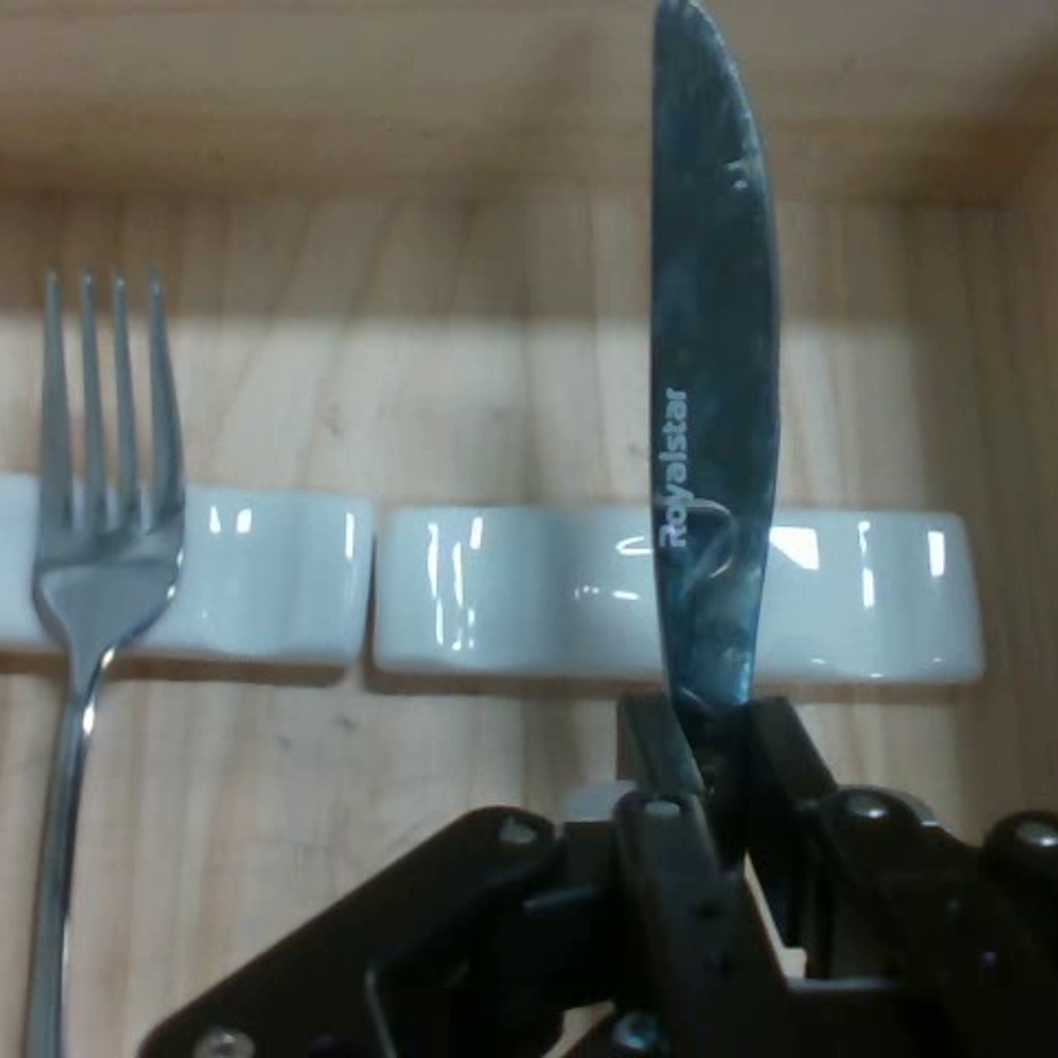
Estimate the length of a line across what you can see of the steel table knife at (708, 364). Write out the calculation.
Real size ≈ 1.7 cm
Endpoints: (651, 364), (779, 364)
Size in the image = 779 - 651 = 128 px
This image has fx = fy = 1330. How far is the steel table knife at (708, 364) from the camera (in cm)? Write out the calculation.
Distance = focal length · real size / size in the image = 1330 · 1.7 / 128 = 17.7 cm
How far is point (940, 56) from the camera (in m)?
0.234
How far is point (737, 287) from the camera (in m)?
0.175
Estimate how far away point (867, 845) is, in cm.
13.0
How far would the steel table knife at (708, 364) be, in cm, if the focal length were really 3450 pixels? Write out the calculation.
Distance = focal length · real size / size in the image = 3450 · 1.7 / 128 = 45.8 cm
